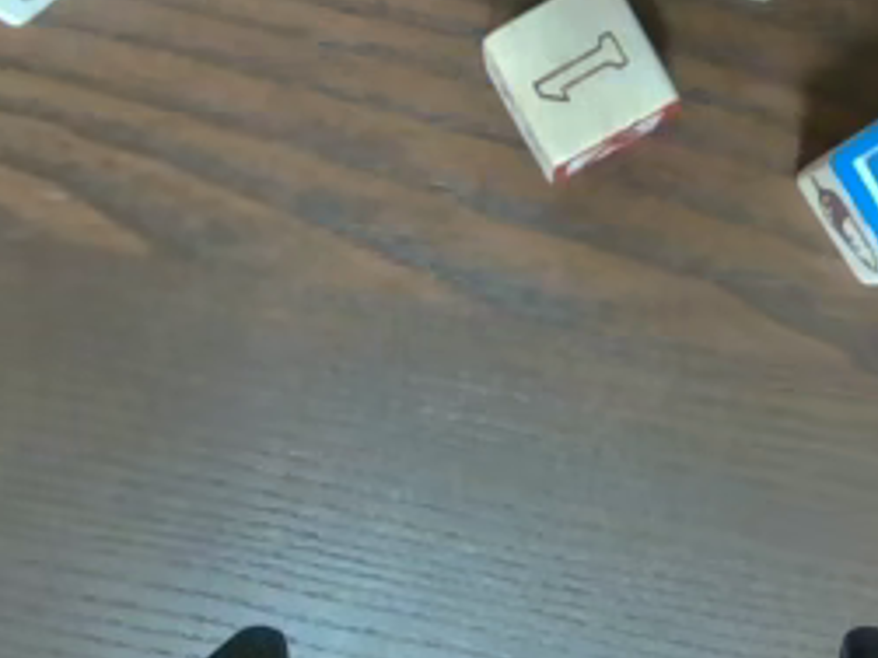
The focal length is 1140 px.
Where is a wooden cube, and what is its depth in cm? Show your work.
Pixel: (578, 71)
Opposite edges: (541, 8), (619, 149)
Span in the image = √((619 − 541)² + (149 − 8)²) = 161 px
Physical span ≈ 3.2 cm
Distance from the camera = focal length × physical span ÷ span in the image = 1140 × 3.2 ÷ 161 = 22.7 cm
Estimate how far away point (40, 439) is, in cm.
25.5
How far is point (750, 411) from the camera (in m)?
0.257
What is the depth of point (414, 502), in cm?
25.5
